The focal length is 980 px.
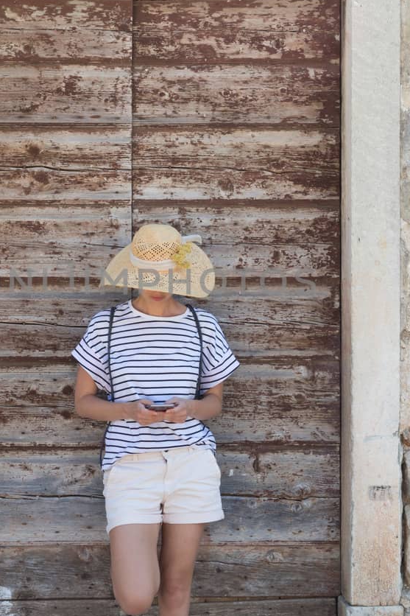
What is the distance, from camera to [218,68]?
3.99 m

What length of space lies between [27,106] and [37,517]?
167cm

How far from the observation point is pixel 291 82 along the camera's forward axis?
401 centimetres

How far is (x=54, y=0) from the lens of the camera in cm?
393

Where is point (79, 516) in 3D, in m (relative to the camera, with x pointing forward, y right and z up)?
(3.96, -0.51, -0.84)

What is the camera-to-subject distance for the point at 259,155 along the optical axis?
3999mm

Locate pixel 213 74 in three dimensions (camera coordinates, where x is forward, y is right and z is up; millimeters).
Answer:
(3986, 33, 955)

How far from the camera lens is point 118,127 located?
394 centimetres

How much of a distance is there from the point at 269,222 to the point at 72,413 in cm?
111

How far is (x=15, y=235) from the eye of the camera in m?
3.93

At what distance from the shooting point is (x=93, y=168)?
3938 millimetres

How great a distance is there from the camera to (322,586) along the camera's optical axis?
160 inches

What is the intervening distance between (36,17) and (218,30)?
0.75 m

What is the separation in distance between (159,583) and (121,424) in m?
0.61

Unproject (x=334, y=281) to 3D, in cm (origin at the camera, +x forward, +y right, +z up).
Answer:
(403, 53, 11)

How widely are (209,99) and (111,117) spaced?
41cm

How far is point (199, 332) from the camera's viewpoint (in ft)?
12.0

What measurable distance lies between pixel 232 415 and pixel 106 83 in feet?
4.75
